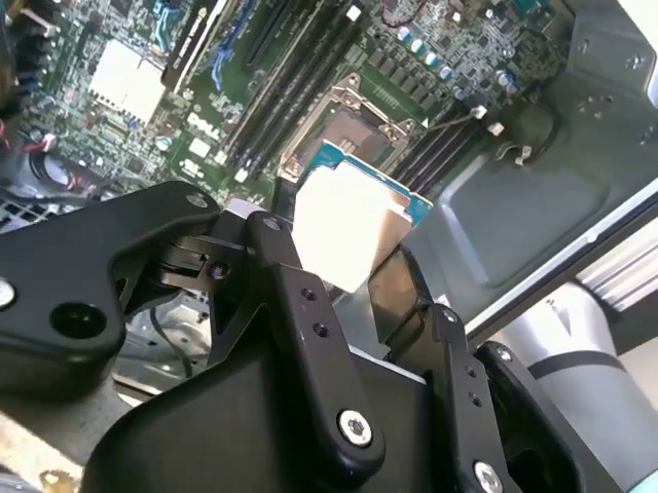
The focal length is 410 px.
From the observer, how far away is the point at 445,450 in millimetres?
73

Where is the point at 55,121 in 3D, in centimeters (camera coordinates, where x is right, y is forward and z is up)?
(-21.3, 31.3, 9.7)

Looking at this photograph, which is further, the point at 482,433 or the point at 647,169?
the point at 647,169

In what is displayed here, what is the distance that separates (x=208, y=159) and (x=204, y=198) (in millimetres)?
241

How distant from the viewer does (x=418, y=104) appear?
1.005ft

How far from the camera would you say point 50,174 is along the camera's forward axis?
0.336 metres

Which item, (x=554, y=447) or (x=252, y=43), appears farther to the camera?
(x=252, y=43)

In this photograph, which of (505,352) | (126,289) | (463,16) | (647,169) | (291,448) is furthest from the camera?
(463,16)

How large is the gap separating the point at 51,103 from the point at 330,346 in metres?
0.334

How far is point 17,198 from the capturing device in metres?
0.351

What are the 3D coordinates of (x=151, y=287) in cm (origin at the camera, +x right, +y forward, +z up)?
(-4.2, 9.6, -1.0)

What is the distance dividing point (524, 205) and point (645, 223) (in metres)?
0.075

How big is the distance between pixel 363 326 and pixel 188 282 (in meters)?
0.258

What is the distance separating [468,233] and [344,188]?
0.193 meters

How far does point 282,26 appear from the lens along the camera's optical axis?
27.7 centimetres

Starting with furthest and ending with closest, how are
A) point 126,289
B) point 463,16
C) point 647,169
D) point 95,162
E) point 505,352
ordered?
point 95,162 → point 463,16 → point 647,169 → point 505,352 → point 126,289

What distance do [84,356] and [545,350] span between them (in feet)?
1.355

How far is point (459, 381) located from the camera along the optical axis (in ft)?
0.294

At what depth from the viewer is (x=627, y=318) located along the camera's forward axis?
0.472 meters

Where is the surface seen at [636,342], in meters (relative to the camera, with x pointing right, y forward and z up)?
(0.380, 0.495, -0.119)

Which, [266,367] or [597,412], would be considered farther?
[597,412]

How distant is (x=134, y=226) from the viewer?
3.26 inches

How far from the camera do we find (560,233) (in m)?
0.227
